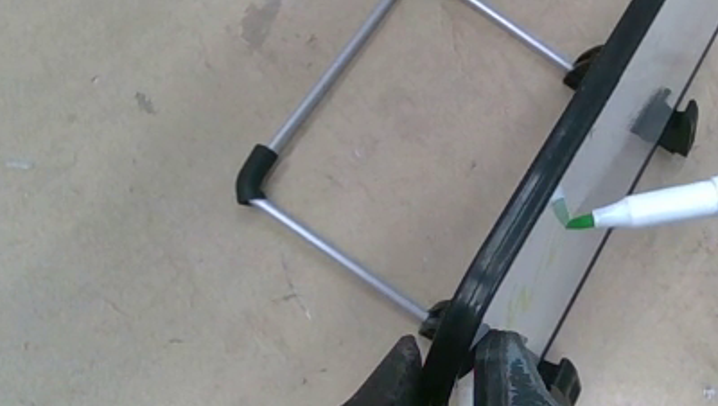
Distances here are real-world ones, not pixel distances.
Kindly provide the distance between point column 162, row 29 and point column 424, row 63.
11.7 cm
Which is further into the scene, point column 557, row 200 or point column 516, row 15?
point column 516, row 15
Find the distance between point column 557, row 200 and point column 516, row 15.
27.9 cm
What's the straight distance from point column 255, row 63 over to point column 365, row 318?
12.4 cm
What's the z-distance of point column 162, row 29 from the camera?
35.8 cm
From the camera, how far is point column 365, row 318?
33.3 cm
